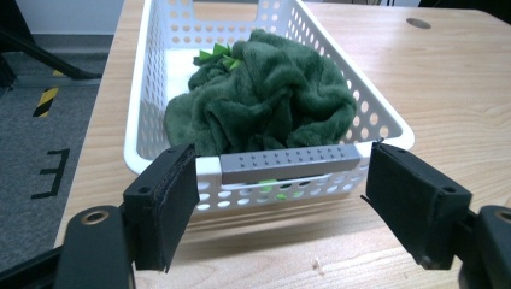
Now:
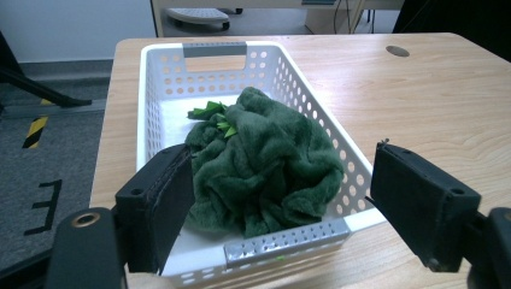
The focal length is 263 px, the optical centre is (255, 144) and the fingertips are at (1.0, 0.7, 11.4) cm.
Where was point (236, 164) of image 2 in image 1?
[240, 90]
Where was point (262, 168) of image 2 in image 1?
[268, 96]
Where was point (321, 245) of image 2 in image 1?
[328, 172]
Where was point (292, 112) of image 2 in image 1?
[303, 47]
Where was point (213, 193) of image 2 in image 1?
[214, 119]
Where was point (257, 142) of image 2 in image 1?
[264, 67]
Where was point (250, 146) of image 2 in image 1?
[255, 70]
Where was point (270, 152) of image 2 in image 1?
[277, 78]
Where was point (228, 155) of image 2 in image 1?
[231, 81]
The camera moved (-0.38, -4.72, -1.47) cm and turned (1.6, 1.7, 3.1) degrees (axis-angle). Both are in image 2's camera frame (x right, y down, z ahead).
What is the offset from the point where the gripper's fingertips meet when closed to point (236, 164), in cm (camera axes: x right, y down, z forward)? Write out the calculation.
In image 1: (240, 90)
Lens distortion: small
Corrected for the turn = (240, 90) rotated by (-1.6, -1.7, -3.1) degrees = (230, 99)
Disparity in y = 99 - 164 = -65 px
Pixels from centre = 99 - 144 = -45 px
Depth = (focal length * move down - pixels from centre * move ahead) / disparity = (263 * (-4.72) - (-45) * (-1.47)) / (-65) = (-1241.36 - 66.15) / (-65) = -1307.51 / (-65) = 20.1 cm
Right of the camera = (x - centre x) * depth / focal length = (236 - 255) * 20.1 / 263 = -1.5 cm
Down from the camera = (y - centre y) * depth / focal length = (164 - 144) * 20.1 / 263 = 1.5 cm
Offset = (right, down, depth) - fingertips = (-1.5, 1.5, 20.1) - (1.0, 0.7, 11.4) = (-2.5, 0.8, 8.7) cm
If I closed now, would that point be between the fingertips? no
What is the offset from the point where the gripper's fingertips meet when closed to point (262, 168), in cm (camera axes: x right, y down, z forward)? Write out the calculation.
In image 1: (268, 96)
Lens distortion: small
Corrected for the turn = (268, 96) rotated by (-1.6, -1.7, -3.1) degrees = (258, 103)
Disparity in y = 103 - 168 = -65 px
Pixels from centre = 103 - 144 = -41 px
Depth = (focal length * move down - pixels from centre * move ahead) / disparity = (263 * (-4.72) - (-41) * (-1.47)) / (-65) = (-1241.36 - 60.27) / (-65) = -1301.63 / (-65) = 20.0 cm
Right of the camera = (x - centre x) * depth / focal length = (262 - 255) * 20.0 / 263 = 0.5 cm
Down from the camera = (y - centre y) * depth / focal length = (168 - 144) * 20.0 / 263 = 1.8 cm
Offset = (right, down, depth) - fingertips = (0.5, 1.8, 20.0) - (1.0, 0.7, 11.4) = (-0.5, 1.1, 8.6) cm
If I closed now, would that point be between the fingertips? no
